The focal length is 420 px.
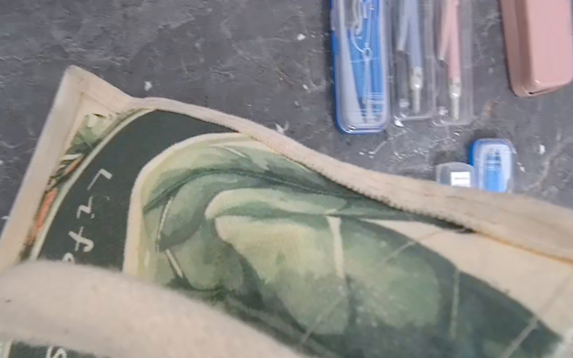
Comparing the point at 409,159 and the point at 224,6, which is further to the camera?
the point at 409,159

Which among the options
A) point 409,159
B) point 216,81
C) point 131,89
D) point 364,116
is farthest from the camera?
point 409,159

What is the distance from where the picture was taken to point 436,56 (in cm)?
43.1

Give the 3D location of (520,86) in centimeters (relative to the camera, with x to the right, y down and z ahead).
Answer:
(24.3, -8.7, 47.8)

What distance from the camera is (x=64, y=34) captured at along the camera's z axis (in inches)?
11.35

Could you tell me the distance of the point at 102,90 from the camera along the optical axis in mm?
293

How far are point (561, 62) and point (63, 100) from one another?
1.572 feet

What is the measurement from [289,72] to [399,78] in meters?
0.112

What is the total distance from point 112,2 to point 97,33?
0.024 meters

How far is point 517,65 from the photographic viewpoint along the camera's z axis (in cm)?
47.4

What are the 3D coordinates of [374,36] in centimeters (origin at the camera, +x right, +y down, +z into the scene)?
(7.4, -11.3, 39.0)

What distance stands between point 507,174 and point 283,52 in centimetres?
27.0

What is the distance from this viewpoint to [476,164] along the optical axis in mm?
448

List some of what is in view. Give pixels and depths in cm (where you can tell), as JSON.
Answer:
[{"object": "handle", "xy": [148, 330]}, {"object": "dusty-pink closed case", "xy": [535, 2], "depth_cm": 46.0}, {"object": "blue compass case", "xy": [358, 31], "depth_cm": 38.2}]

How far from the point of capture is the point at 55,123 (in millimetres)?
278

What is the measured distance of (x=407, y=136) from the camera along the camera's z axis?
419mm

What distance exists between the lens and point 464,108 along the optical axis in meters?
0.451
